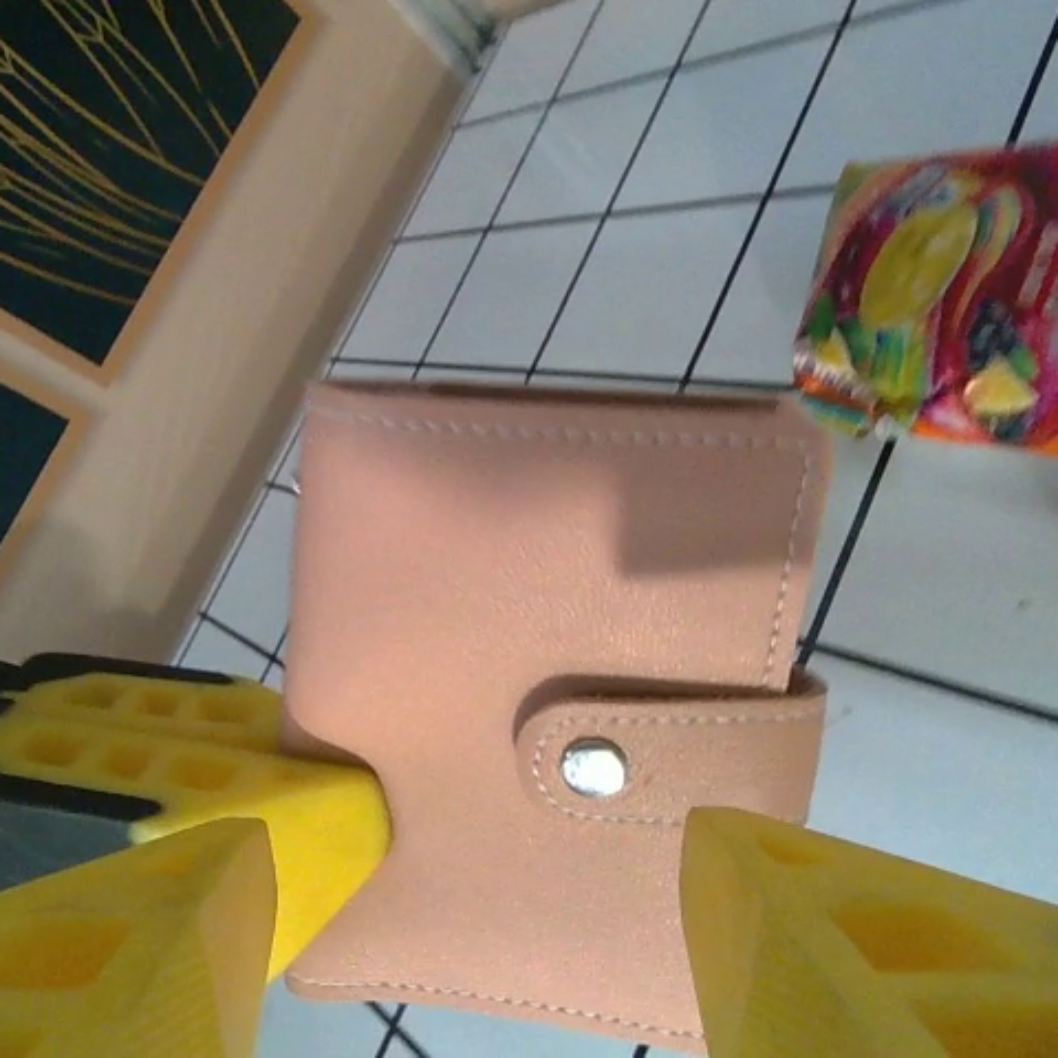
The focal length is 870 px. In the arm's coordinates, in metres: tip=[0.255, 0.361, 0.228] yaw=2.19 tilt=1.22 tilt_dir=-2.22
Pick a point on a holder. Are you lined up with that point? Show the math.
Holder: at (554, 662)
Where the gripper would land if lowered straight down: (1005, 1046)
Error right in the image ≈ -0.001 m
Error up in the image ≈ 0.034 m
Image right, in the arm's axes = (cos(yaw), sin(yaw)) = (cos(2.19), sin(2.19)) = (-0.580, 0.814)
Image up, in the arm's axes = (-sin(yaw), cos(yaw)) = (-0.814, -0.580)
Move = error right × image right + error up × image up = -0.001 × (-0.580, 0.814) + 0.034 × (-0.814, -0.580) = (-0.027, -0.021) m
Target = tip + move = (0.255, 0.361) + (-0.027, -0.021) = (0.228, 0.340) m
Distance to move = √((-0.027)² + (-0.021)²) = 0.034 m
Lined up (within 0.02 m)? 0.034 ≥ 0.02, so no
